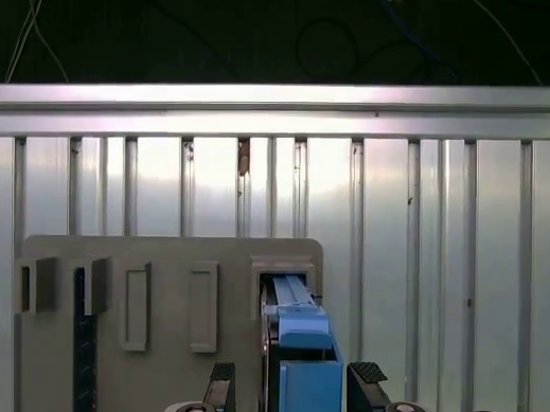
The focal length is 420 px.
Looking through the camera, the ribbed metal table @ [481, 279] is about 30 cm away.
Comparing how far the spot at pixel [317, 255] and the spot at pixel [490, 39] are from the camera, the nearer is the spot at pixel [317, 255].
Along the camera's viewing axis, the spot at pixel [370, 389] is 13 cm out.
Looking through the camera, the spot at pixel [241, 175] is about 30 cm away.
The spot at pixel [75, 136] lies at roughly 30 cm from the camera.
